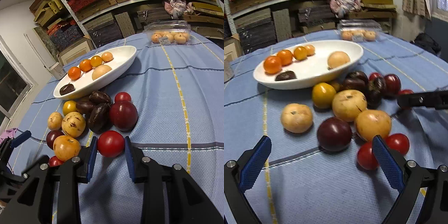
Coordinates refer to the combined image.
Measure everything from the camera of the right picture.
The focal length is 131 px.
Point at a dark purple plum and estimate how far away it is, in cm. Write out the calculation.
Position in the image: (334, 133)
Edges: (318, 127), (350, 143)
Apparent size = √((350 - 318)² + (143 - 127)²) = 36 px
Actual size ≈ 3.8 cm
Distance from the camera = focal length · actual size / apparent size = 131 · 3.8 / 36 = 13.8 cm
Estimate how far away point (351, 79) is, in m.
0.192
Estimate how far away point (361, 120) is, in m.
0.137
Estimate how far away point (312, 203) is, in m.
0.103
